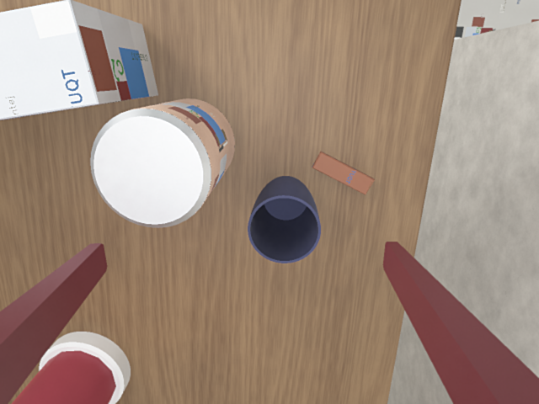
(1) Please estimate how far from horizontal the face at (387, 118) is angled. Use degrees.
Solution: About 0 degrees.
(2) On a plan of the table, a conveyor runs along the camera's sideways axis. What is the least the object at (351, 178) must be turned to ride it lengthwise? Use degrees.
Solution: About 27 degrees.
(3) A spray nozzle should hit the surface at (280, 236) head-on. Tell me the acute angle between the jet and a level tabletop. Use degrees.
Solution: About 4 degrees.
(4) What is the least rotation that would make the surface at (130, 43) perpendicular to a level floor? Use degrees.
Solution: About 0 degrees.
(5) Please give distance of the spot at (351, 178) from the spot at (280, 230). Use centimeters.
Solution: About 7.5 cm.
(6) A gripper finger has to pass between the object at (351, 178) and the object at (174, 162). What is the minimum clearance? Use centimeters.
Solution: About 6.8 cm.
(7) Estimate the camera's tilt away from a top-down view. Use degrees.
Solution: About 18 degrees.
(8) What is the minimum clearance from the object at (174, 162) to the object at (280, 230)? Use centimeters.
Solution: About 3.2 cm.
